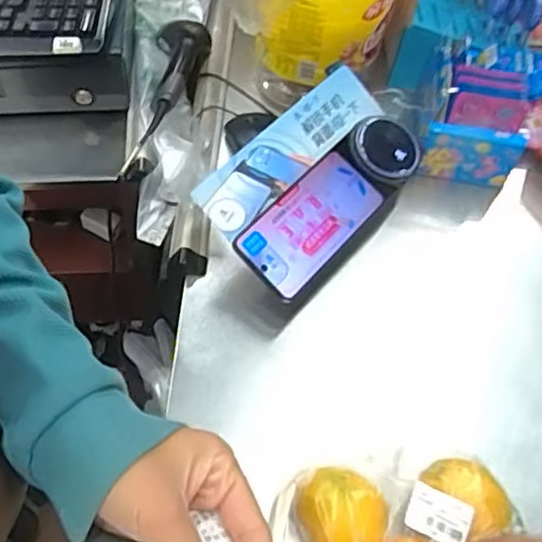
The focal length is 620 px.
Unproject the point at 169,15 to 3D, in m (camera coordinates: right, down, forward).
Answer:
(-0.136, -0.351, 0.805)

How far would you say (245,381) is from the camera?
0.60 meters

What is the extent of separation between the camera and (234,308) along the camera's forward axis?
2.047ft

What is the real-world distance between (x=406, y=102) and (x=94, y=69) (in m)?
0.37

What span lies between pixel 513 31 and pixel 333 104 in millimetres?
255

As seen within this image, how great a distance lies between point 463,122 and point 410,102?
0.394ft

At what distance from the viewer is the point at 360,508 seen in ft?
1.61

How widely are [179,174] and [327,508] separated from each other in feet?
1.14

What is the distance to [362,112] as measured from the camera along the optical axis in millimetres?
669

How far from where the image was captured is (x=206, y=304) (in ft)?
2.05

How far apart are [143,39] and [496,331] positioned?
20.20 inches

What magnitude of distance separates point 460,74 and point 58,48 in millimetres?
414

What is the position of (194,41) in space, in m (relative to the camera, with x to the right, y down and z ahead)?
(-0.091, -0.282, 0.731)

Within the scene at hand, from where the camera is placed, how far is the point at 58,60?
62.8cm

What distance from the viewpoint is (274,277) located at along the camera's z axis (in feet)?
1.90

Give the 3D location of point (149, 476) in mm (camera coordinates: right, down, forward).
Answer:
(-57, 91, 300)

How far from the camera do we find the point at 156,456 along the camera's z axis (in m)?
0.31

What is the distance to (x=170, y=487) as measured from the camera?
301 millimetres
